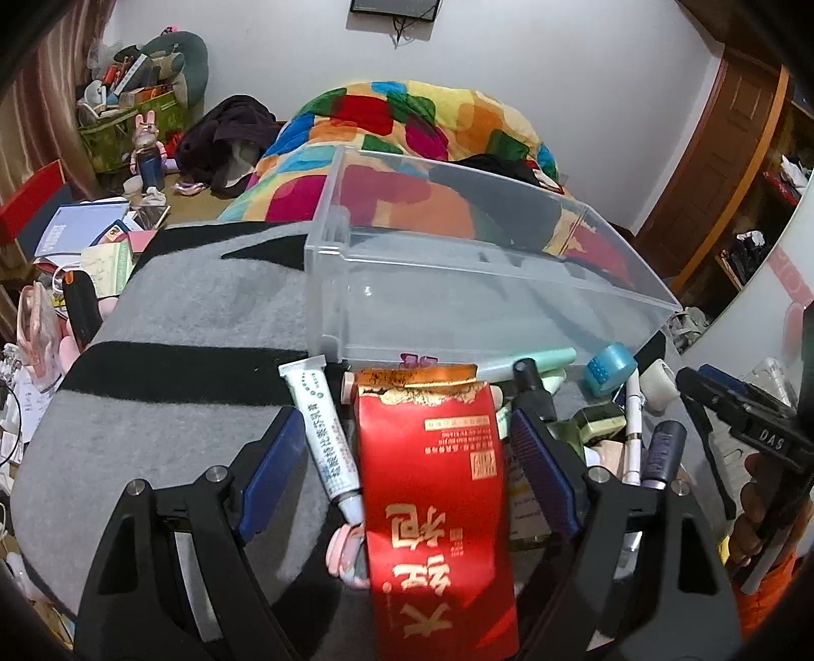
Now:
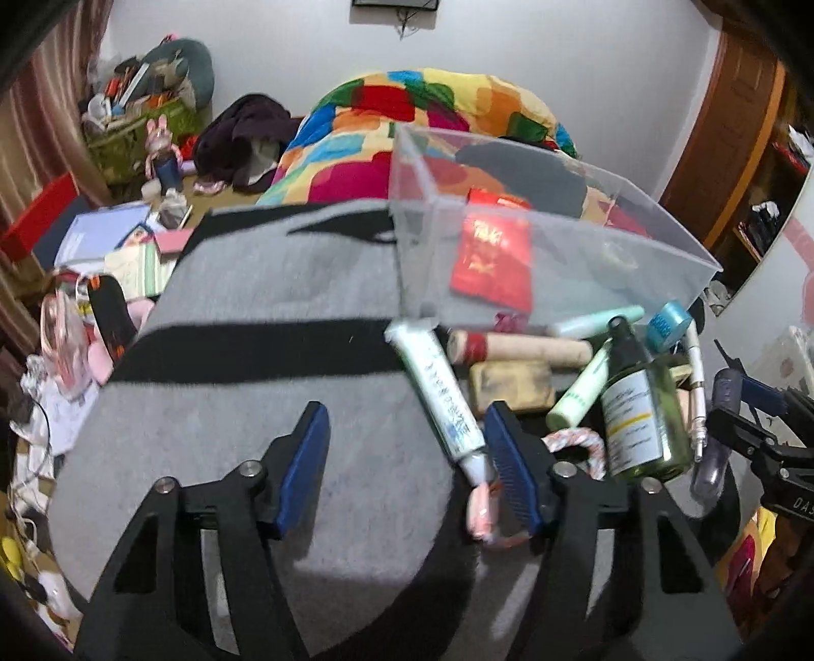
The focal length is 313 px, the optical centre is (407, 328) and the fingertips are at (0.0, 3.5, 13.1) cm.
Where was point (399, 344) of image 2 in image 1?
[290, 380]
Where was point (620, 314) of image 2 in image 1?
[542, 360]
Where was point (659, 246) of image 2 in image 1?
[600, 288]
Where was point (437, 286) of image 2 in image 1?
[336, 322]
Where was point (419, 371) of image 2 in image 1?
[303, 409]
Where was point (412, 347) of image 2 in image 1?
[299, 384]
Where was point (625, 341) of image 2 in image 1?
[530, 394]
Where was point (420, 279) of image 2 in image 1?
[316, 316]
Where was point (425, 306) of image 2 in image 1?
[325, 342]
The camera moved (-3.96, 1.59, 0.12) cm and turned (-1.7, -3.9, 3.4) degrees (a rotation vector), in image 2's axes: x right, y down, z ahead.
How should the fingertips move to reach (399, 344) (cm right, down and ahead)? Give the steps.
Match in image 1: (290, 380)
Lens distortion: small
Without the rotation = (290, 380) rotated by (1.7, 3.9, -3.4) degrees = (317, 375)
Disparity in x = 317 - 399 = -82 px
Pixels from centre = 317 - 407 = -90 px
Depth = (focal length · move right - pixels from centre · move ahead) / disparity = (313 · (-3.96) - (-90) · 0.12) / (-82) = (-1239.48 - (-10.8)) / (-82) = -1228.68 / (-82) = 15.0 cm
Right of the camera = (x - centre x) · depth / focal length = (399 - 407) · 15.0 / 313 = -0.4 cm
Down from the camera = (y - centre y) · depth / focal length = (344 - 328) · 15.0 / 313 = 0.8 cm
Offset = (right, down, depth) - fingertips = (-0.4, 0.8, 15.0) - (0.0, 3.5, 13.1) = (-0.4, -2.7, 1.9) cm
Between the fingers? no
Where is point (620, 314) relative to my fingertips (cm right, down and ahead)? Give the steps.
Match in image 1: (542, 360)
Lens distortion: too large to triangulate
Estimated depth ≈ 15.3 cm
Right of the camera ≈ 12.5 cm
Down from the camera ≈ -0.8 cm
Offset = (right, down, depth) - fingertips = (12.5, -0.8, 15.3) - (0.0, 3.5, 13.1) = (12.5, -4.3, 2.2) cm
Between the fingers? no
